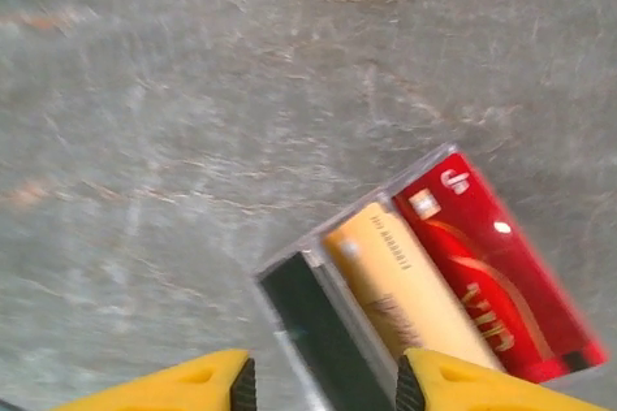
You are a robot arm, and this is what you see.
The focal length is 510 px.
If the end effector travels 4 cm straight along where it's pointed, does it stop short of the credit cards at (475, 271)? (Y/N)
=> Y
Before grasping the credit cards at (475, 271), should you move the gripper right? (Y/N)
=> Y
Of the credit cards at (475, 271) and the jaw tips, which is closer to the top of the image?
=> the credit cards at (475, 271)
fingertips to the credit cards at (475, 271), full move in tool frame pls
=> right: 5.9 cm, down: 4.7 cm and forward: 9.6 cm
